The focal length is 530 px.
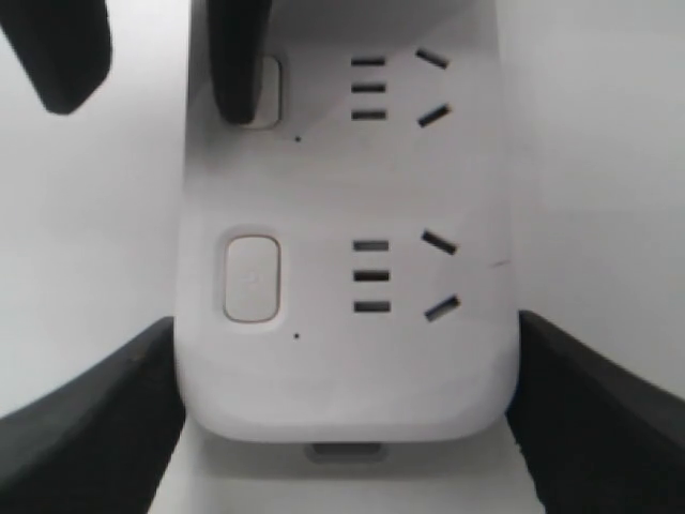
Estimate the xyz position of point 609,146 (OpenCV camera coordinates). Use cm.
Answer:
(7.4, -2.4, 14.6)

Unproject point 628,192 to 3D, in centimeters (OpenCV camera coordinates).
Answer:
(7.8, -1.1, 14.4)

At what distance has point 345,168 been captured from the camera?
0.11 meters

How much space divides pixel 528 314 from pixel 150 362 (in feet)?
0.25

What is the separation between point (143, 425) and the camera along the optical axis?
0.317 ft

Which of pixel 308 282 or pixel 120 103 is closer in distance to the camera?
pixel 308 282

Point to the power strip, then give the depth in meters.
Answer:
[344, 202], 0.112 meters

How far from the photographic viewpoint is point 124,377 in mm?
90

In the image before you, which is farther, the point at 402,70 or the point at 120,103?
the point at 120,103

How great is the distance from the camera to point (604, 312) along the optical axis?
0.14 meters

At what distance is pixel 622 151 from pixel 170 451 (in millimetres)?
136

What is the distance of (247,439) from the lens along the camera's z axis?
10.4 cm

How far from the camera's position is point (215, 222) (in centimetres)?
11.2

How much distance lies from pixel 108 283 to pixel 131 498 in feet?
0.20

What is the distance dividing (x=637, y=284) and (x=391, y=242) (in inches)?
2.89

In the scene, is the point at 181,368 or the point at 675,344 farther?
the point at 675,344

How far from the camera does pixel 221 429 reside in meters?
0.10

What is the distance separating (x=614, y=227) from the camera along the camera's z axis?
142mm
